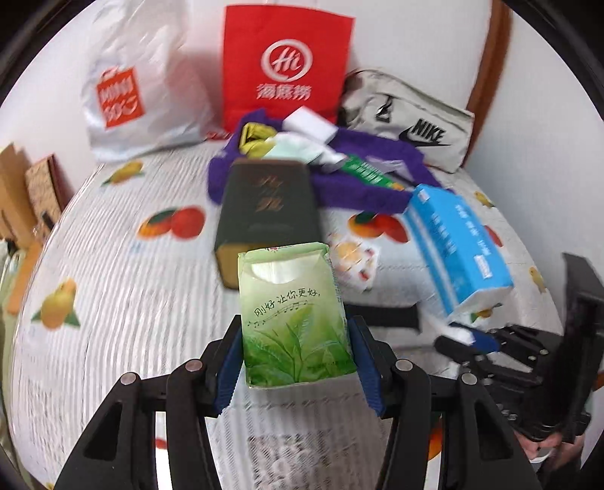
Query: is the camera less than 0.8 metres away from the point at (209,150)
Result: yes
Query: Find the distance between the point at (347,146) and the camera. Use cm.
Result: About 39.8 centimetres from the camera.
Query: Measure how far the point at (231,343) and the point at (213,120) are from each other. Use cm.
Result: Close to 43.8 centimetres.
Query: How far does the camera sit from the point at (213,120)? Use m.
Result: I'd estimate 0.368 metres.
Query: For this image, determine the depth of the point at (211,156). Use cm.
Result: The camera is 32.9 centimetres from the point at (211,156).
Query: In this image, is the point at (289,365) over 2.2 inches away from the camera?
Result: yes
